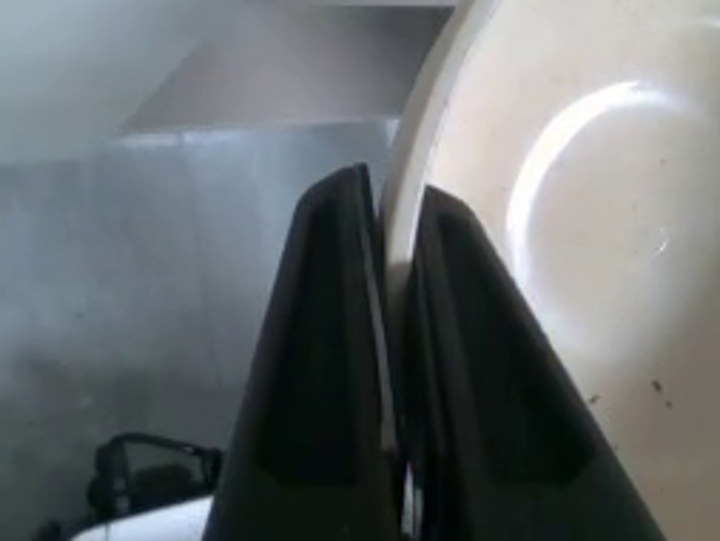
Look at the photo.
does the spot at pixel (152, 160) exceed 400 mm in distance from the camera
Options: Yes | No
Yes
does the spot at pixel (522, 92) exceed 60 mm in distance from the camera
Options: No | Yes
Yes
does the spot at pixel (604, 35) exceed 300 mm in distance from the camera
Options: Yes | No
No
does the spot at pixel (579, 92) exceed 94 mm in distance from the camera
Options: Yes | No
Yes
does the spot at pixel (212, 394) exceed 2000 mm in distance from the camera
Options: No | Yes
No
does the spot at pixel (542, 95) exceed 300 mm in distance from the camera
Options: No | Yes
No
